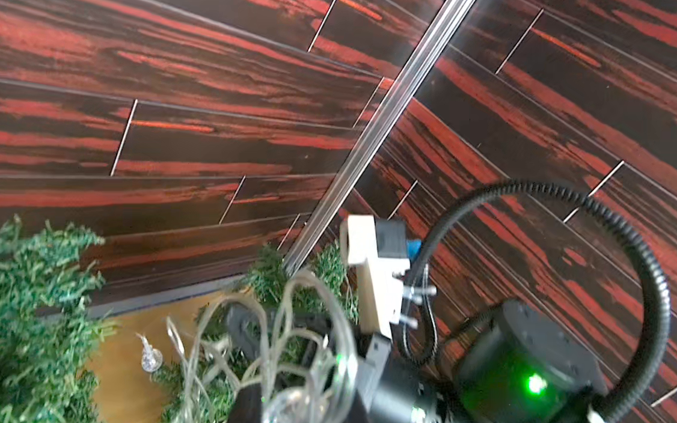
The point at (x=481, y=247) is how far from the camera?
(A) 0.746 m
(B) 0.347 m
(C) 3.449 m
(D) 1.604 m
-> A
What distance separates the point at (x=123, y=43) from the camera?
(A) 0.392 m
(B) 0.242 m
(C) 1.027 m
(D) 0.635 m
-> A
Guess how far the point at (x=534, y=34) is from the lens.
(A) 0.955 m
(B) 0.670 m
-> B
